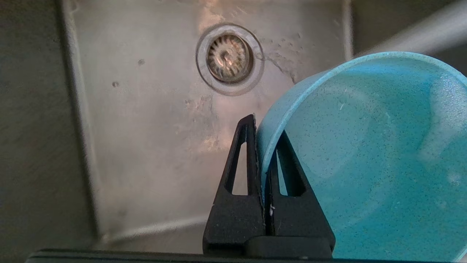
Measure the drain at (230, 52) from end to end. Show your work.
Real span ≈ 12.1 cm
Opposite edges: (230, 25), (230, 95)
Span in the image = 95 − 25 = 70 px
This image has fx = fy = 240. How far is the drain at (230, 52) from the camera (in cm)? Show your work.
Distance from the camera = focal length × real span ÷ span in the image = 240 × 12.1 ÷ 70 = 41.5 cm
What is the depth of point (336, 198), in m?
0.159
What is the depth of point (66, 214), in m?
0.290
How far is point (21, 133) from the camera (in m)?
0.226
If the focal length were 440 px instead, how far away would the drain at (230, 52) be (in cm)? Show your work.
Distance from the camera = focal length × real span ÷ span in the image = 440 × 12.1 ÷ 70 = 76.1 cm
